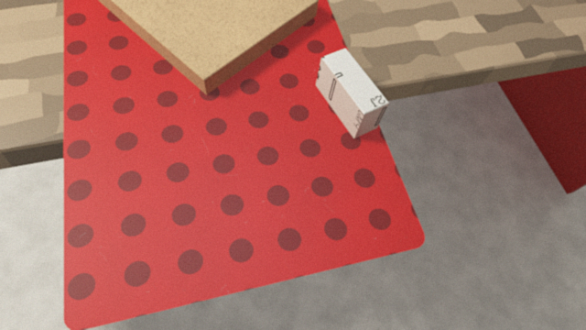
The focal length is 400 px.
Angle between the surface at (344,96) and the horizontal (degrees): 89°
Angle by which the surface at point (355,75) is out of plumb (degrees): 90°
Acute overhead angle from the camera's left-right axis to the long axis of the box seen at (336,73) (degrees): 60°
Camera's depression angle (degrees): 62°
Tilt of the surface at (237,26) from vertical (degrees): 90°
